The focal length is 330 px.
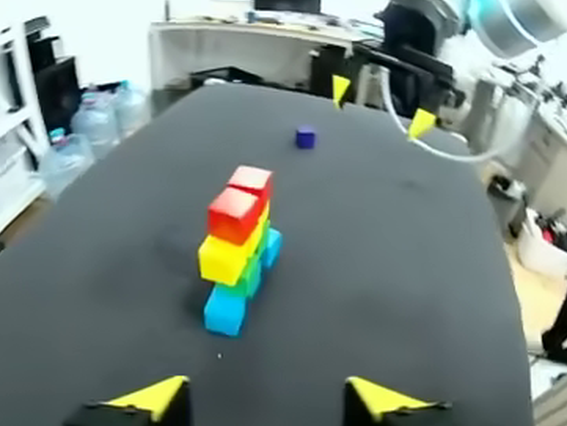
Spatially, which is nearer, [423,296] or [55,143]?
[423,296]

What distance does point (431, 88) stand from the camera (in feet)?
1.126

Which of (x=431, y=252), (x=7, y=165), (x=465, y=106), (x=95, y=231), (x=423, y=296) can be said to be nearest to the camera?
(x=423, y=296)

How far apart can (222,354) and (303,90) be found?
3.075m

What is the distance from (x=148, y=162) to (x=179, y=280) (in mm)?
262

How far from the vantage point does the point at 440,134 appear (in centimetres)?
75.6

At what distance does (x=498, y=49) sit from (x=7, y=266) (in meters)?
0.748

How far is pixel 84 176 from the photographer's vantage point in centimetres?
46.8

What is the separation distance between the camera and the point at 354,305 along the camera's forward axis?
331mm

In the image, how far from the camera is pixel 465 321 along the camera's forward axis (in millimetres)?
325

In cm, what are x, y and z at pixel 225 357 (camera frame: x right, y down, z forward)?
(-5.1, 12.7, 27.0)

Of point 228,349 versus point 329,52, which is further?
point 329,52

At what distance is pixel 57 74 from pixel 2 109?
1.167ft

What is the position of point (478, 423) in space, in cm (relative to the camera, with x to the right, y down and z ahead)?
(19.2, 19.2, 22.8)

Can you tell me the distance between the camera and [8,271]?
0.303m

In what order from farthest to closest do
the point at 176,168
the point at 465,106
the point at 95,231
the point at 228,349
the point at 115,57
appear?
the point at 115,57 → the point at 465,106 → the point at 176,168 → the point at 95,231 → the point at 228,349

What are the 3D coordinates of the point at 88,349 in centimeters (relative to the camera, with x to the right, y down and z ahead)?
(-18.3, 12.4, 25.2)

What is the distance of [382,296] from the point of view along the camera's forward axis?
344mm

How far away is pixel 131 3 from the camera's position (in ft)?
6.859

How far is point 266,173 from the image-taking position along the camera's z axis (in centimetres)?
28.6

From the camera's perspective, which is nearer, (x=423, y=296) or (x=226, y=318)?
(x=226, y=318)

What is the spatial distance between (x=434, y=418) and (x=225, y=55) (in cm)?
362.5

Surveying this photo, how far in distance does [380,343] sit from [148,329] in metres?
0.227
